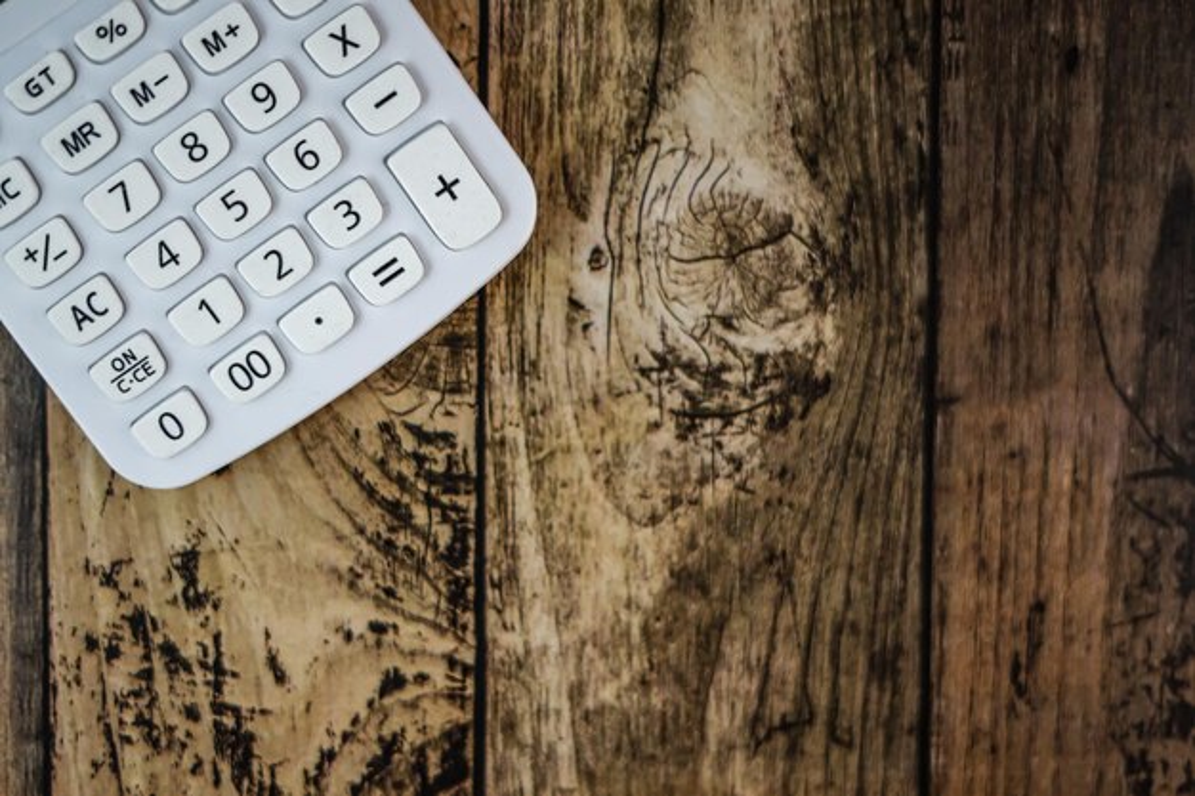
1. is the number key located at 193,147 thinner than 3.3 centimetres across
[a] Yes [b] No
a
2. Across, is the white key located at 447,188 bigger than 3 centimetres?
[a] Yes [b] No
b
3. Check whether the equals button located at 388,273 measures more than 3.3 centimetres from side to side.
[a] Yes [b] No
b
